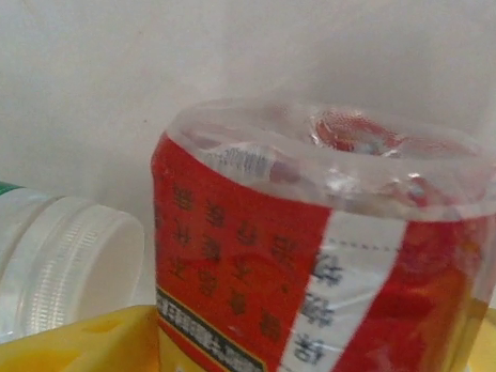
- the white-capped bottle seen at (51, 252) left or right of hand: Left
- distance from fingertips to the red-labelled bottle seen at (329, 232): 0.047 metres
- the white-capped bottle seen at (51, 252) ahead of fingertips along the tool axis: 0.006 metres
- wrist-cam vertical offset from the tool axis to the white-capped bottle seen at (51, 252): 0.016 metres up
